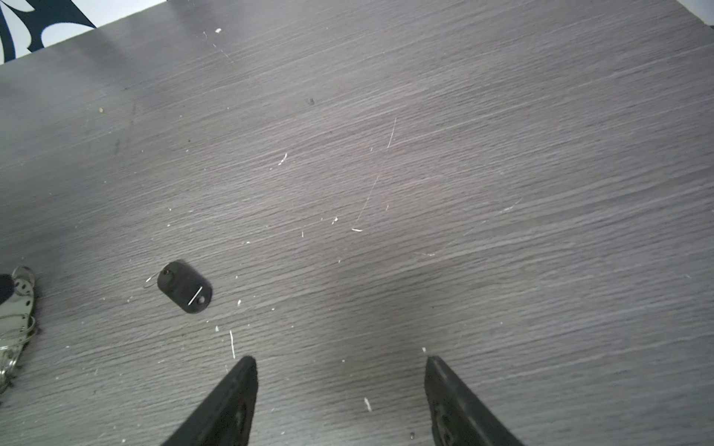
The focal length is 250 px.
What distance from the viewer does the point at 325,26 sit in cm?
26.6

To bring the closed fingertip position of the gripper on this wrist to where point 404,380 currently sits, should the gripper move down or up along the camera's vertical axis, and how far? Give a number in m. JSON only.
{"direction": "down", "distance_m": 0.032}

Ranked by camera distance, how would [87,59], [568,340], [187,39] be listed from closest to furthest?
[568,340], [187,39], [87,59]

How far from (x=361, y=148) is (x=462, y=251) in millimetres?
106

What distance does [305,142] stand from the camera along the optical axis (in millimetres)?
215

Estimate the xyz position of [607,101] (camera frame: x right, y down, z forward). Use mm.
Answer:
(188, -82, 176)

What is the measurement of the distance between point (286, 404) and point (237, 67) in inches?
11.77

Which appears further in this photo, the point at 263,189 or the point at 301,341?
the point at 263,189

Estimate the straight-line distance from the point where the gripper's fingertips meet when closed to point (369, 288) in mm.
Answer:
72

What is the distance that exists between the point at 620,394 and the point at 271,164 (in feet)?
0.828

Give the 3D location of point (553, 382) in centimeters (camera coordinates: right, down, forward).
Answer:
(11.0, 7.6, 12.9)

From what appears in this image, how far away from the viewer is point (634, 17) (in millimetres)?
196

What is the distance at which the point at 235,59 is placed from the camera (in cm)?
27.6

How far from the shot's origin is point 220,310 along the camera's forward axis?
6.98 inches

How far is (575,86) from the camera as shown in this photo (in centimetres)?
18.5

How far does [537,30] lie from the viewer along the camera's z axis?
0.210 metres

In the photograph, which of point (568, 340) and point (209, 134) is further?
point (209, 134)

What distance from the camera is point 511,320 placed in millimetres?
141

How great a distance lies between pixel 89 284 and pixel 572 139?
38.6cm

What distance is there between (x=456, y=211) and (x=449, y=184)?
2.0 centimetres

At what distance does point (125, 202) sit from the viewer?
9.14 inches

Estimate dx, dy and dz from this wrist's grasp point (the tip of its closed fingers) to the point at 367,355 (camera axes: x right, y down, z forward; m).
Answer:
(0.016, 0.023, 0.055)

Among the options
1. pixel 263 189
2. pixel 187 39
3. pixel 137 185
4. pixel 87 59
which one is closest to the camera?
pixel 263 189

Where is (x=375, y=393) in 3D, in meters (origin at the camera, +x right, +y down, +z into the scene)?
(0.019, 0.089, 0.142)

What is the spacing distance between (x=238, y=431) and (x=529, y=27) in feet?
1.057

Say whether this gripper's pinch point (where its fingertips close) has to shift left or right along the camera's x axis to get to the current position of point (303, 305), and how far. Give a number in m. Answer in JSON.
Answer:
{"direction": "left", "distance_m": 0.024}

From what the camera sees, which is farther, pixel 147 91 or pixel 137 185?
pixel 147 91
